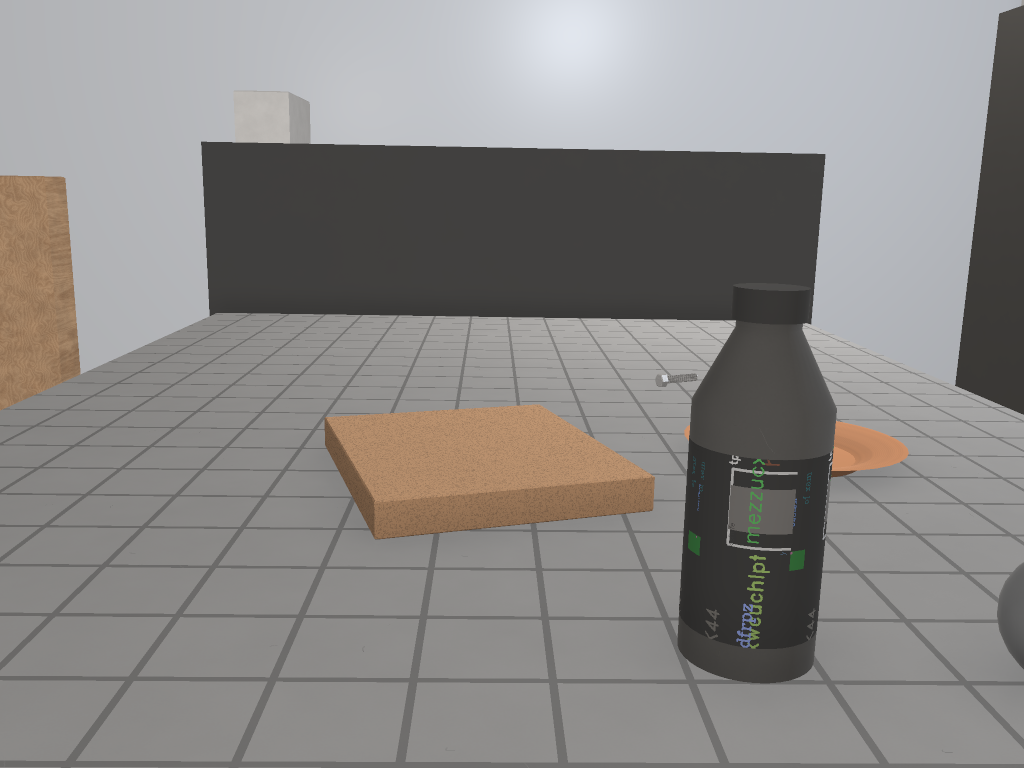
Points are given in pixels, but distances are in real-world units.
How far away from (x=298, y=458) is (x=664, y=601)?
32.2 centimetres

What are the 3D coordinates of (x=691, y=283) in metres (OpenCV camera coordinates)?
(0.276, -0.154, 1.428)

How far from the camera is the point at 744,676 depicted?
0.374m

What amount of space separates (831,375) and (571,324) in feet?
1.459

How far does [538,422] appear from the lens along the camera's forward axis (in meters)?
0.693

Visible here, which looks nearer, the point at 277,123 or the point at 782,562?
the point at 782,562

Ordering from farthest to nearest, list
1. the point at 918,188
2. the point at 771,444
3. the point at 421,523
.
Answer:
the point at 918,188 → the point at 421,523 → the point at 771,444

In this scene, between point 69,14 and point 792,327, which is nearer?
point 792,327

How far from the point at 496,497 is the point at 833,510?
0.705 feet

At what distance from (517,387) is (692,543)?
1.804ft

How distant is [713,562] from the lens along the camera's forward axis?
37.2 centimetres

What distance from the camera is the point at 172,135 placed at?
11.847ft

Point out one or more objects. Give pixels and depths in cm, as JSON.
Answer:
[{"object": "bolt", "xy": [674, 379], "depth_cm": 94.4}]

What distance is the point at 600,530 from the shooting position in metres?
0.539

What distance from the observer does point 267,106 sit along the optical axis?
3255mm

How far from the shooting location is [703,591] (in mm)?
378

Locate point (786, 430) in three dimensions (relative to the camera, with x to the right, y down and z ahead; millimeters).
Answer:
(104, 18, 352)

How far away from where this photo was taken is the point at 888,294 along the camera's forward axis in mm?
4625
